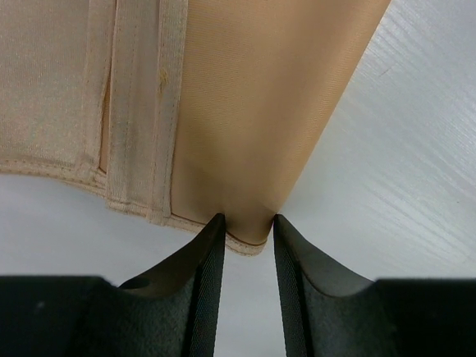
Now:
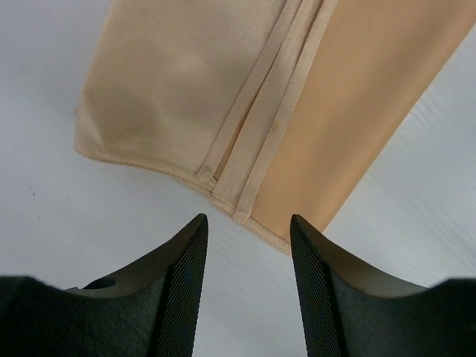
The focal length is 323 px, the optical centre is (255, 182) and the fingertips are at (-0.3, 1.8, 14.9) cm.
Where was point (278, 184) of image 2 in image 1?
[199, 164]
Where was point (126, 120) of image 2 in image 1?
out of view
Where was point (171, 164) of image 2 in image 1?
[29, 158]
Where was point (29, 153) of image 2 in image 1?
out of view
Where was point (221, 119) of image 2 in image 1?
[76, 75]
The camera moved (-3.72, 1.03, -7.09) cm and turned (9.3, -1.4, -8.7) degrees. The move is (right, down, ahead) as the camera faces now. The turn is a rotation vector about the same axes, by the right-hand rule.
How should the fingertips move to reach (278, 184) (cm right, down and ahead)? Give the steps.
In image 1: (199, 164)
Lens distortion: small
With the camera's turn undone = (199, 164) rotated by (-9.3, 1.4, 8.7) degrees = (206, 209)
Parallax in x = 206 - 278 = -72 px
Pixels from centre = 206 - 255 = -49 px
Depth = (focal length × move right - pixels from centre × move ahead) / parallax = (323 × (-3.72) - (-49) × (-7.09)) / (-72) = (-1201.56 - 347.41) / (-72) = -1548.97 / (-72) = 21.5 cm
Right of the camera = (x - centre x) × depth / focal length = (278 - 255) × 21.5 / 323 = 1.5 cm
Down from the camera = (y - centre y) × depth / focal length = (184 - 182) × 21.5 / 323 = 0.1 cm
From the fingertips = (right, down, depth) - fingertips = (1.5, 0.1, 21.5) - (-0.3, 1.8, 14.9) = (1.8, -1.7, 6.6) cm
Between the fingers? no
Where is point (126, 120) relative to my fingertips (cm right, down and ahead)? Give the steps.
In image 1: out of view, so can't triangulate
Depth by eye ≈ 20.1 cm
Right of the camera = (x - centre x) × depth / focal length = (126 - 255) × 20.1 / 323 = -8.0 cm
Down from the camera = (y - centre y) × depth / focal length = (120 - 182) × 20.1 / 323 = -3.9 cm
From the fingertips = (right, down, depth) - fingertips = (-8.0, -3.9, 20.1) - (-0.3, 1.8, 14.9) = (-7.7, -5.7, 5.2) cm
Between the fingers? no
